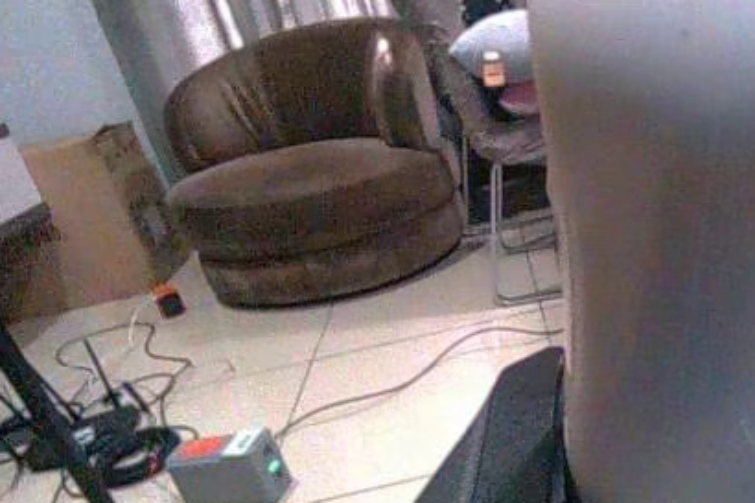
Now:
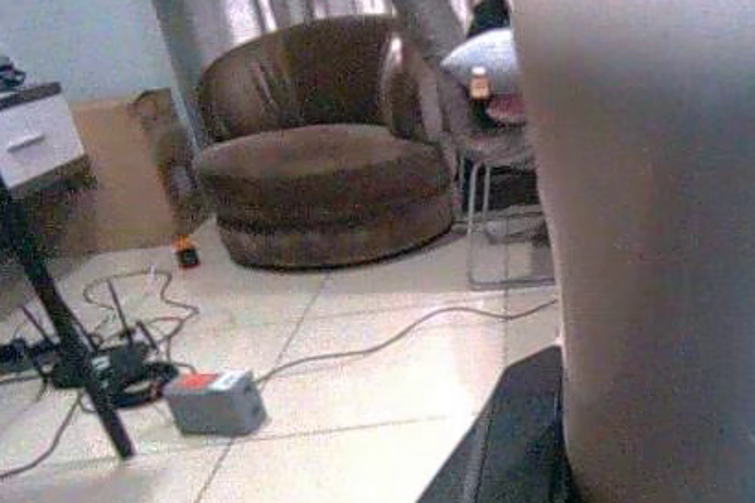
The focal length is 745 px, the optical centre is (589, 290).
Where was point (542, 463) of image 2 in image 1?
on the gripper
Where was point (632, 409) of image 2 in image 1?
on the gripper
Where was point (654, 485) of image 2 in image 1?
moved
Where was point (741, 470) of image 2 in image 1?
on the gripper
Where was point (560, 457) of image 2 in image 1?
on the gripper
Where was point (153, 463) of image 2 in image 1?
out of view
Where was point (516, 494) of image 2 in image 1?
on the gripper
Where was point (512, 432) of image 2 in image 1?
on the gripper
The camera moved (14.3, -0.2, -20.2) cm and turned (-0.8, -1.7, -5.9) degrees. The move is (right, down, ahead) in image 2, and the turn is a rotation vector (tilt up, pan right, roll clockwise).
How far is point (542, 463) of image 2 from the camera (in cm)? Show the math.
Match in image 1: it moves with the camera, so can't triangulate
Depth by eye ≈ 6.5 cm
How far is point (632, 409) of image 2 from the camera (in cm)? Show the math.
Match in image 1: it moves with the camera, so can't triangulate
Depth by eye ≈ 6.1 cm
